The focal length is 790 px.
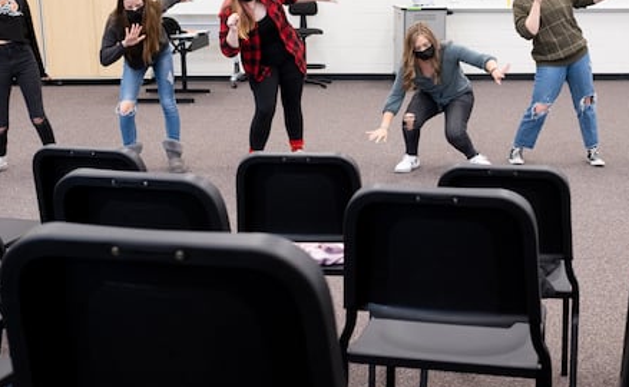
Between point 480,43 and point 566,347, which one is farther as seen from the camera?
point 480,43

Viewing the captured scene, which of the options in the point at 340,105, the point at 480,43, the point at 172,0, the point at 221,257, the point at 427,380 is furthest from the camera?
the point at 480,43

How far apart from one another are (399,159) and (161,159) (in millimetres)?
1836

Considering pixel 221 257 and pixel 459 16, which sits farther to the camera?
pixel 459 16

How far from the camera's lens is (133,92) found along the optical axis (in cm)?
553

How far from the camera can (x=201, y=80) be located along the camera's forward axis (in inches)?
408

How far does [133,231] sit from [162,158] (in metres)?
5.31

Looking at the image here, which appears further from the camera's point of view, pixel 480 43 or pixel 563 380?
pixel 480 43

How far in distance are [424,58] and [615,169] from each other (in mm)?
1689

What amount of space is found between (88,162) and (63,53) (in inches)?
315

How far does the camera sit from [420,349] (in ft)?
6.35

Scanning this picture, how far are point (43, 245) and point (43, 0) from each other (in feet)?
31.5

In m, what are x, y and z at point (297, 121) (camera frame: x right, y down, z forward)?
(-0.11, -0.48, 5.20)

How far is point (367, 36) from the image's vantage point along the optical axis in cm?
1008

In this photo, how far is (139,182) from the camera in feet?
6.22

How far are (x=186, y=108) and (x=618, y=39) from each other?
17.9 feet

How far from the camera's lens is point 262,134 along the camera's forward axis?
16.9 feet

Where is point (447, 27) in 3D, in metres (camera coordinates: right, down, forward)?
(1.70, -2.11, 9.90)

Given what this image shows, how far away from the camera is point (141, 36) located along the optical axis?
5.34 meters

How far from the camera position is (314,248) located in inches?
102

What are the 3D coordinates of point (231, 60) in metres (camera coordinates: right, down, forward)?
(-1.08, -1.73, 10.27)

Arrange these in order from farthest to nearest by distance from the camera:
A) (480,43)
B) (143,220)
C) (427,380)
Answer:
(480,43) → (427,380) → (143,220)

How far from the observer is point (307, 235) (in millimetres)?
2551
